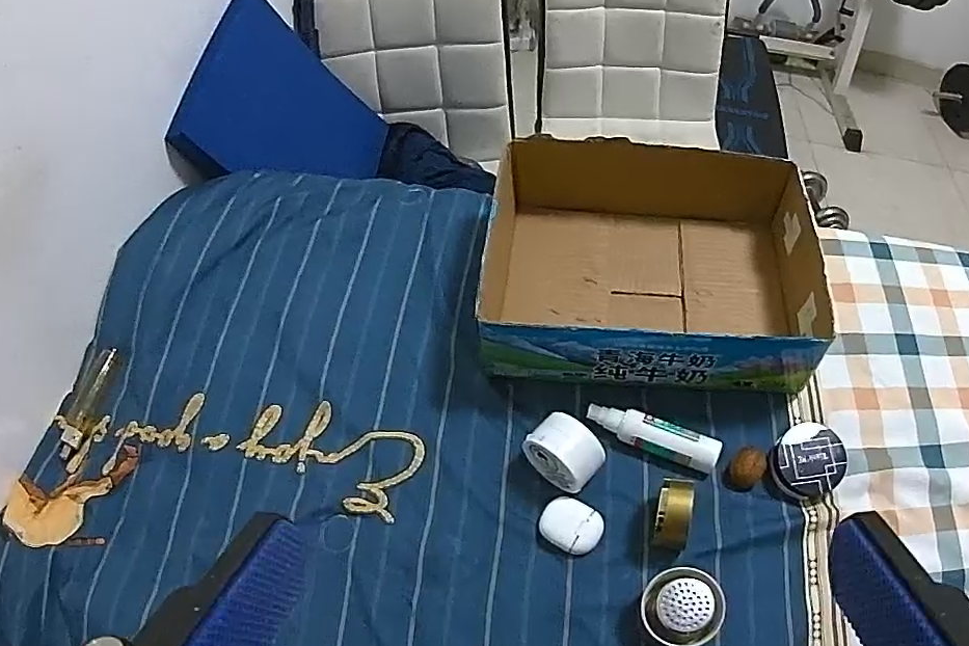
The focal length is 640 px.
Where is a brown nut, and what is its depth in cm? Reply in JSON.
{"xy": [748, 469], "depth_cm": 55.0}
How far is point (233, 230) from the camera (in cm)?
66.6
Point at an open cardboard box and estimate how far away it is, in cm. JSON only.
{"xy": [654, 267], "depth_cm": 69.9}
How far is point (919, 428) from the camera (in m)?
0.591
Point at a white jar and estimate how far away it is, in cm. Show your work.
Location: (563, 451)
Opposite edges: (538, 425), (591, 478)
Size in the image = sqrt((591 - 538)^2 + (478 - 425)^2) = 75 px
Physical size ≈ 6.3 cm
Distance from the camera = focal length * physical size / size in the image = 640 * 6.3 / 75 = 53.8 cm
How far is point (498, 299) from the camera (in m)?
0.628
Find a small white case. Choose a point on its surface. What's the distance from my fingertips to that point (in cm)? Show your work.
Where the fingertips would meet: at (562, 496), depth ≈ 13.1 cm
Small white case: at (571, 523), depth ≈ 51.8 cm
Forward = object depth - fingertip depth = 51.8 - 13.1 = 38.7 cm
Right of the fingertips ≈ 0.7 cm
Down from the fingertips ≈ 12.7 cm
Total distance = sqrt(forward^2 + right^2 + down^2) = sqrt(38.7^2 + 0.7^2 + 12.7^2) = 40.7 cm
